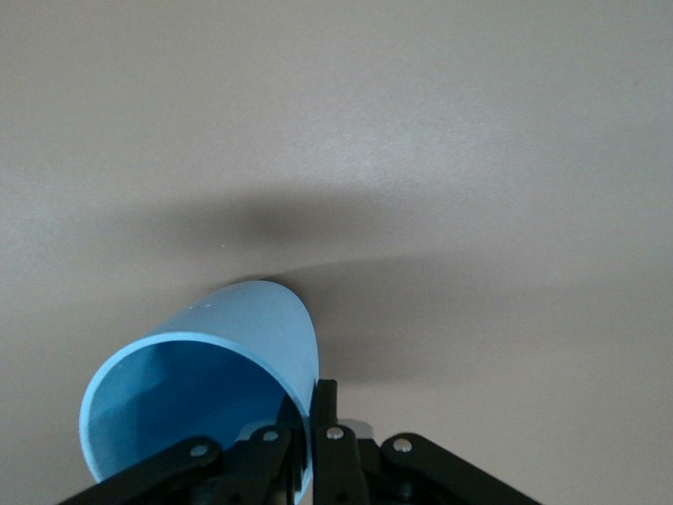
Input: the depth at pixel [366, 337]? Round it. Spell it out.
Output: nine inches
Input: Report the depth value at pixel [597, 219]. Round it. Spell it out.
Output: nine inches
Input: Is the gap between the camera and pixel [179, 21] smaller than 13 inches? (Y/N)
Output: Y
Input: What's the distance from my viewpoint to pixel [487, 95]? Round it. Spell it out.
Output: nine inches
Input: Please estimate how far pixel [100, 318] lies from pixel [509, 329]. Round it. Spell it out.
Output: nine inches
